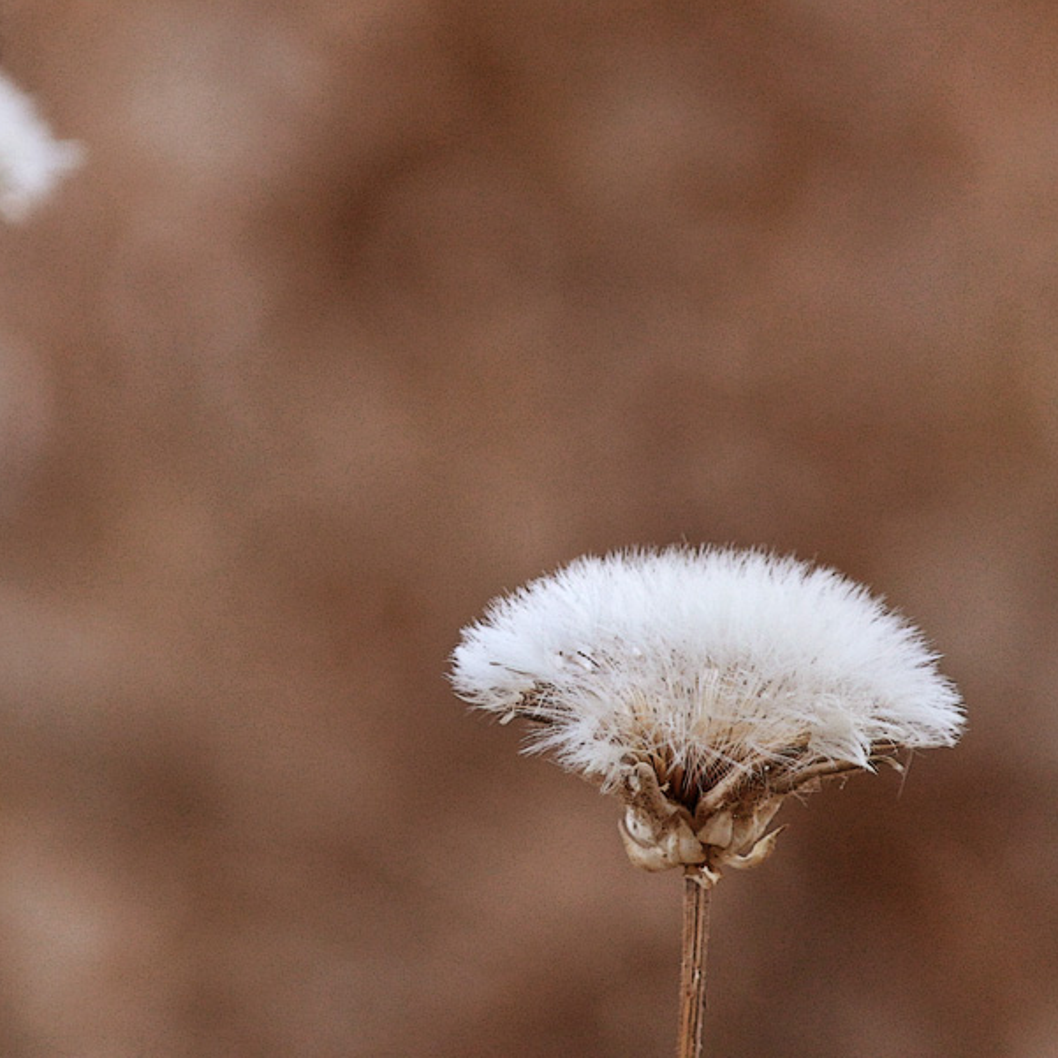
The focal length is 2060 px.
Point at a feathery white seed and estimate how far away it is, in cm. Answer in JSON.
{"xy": [706, 664], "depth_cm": 9.3}
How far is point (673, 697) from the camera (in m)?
0.094
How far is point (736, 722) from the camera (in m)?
0.093
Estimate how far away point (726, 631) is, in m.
0.093
